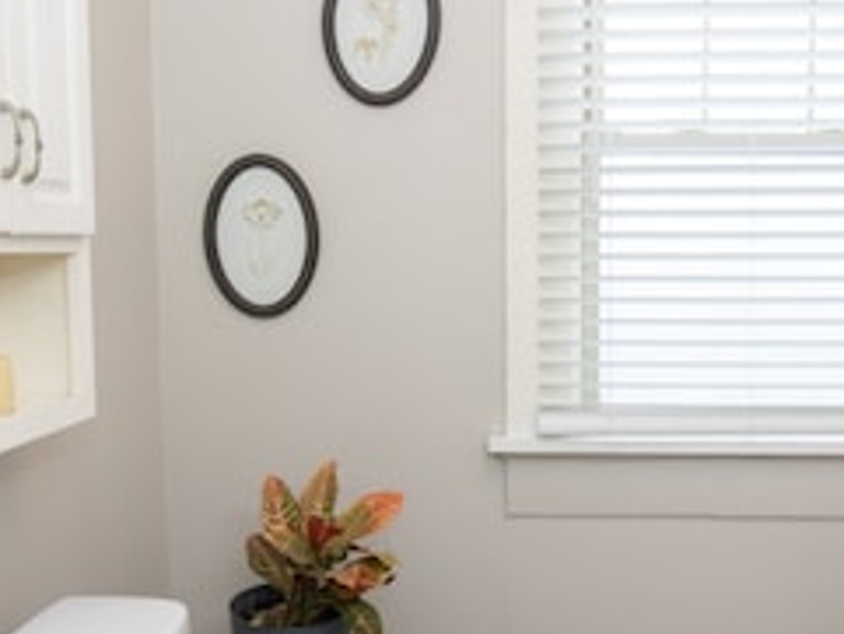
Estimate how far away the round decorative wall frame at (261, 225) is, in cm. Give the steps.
Edge pixels: (263, 153), (263, 321)
Physical size ≈ 36.8 cm
Apparent size = 321 - 153 = 168 px
Focal length ≈ 980 px
Depth = focal length × physical size / apparent size = 980 × 36.8 / 168 = 214.7 cm
